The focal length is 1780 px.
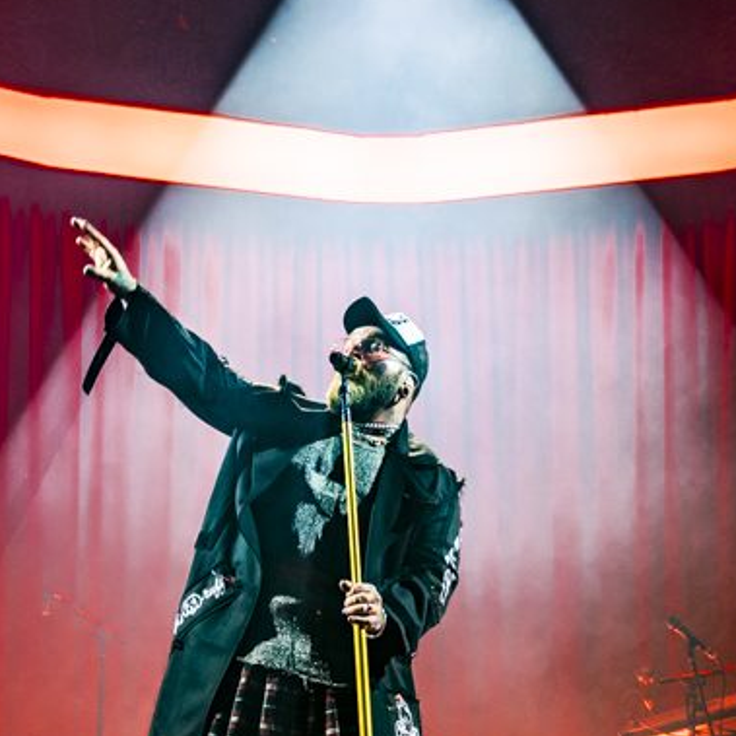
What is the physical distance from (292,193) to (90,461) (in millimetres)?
1351

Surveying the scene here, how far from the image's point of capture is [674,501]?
6.77 m

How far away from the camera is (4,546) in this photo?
662 cm

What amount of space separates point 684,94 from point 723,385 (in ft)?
3.73

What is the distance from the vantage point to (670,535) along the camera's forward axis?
6.77 m

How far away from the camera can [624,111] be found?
22.9 ft

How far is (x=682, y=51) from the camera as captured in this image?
22.6 ft

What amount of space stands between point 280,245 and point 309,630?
12.4 feet

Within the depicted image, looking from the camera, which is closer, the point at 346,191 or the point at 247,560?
the point at 247,560

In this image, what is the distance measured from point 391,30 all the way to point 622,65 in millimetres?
925

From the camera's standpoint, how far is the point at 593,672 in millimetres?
6760

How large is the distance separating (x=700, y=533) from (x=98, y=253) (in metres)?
3.81

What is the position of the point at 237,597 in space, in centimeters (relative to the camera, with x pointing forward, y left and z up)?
(357, 26, -46)

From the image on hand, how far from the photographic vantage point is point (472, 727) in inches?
269

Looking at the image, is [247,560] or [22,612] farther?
[22,612]

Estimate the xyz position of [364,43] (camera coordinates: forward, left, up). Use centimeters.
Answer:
(713, 2, 129)

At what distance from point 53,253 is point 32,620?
1409 millimetres

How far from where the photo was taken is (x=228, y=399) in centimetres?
375

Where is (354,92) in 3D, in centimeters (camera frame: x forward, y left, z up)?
(717, 5, 110)

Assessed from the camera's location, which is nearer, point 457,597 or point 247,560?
point 247,560

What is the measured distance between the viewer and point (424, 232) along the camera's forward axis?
23.6ft
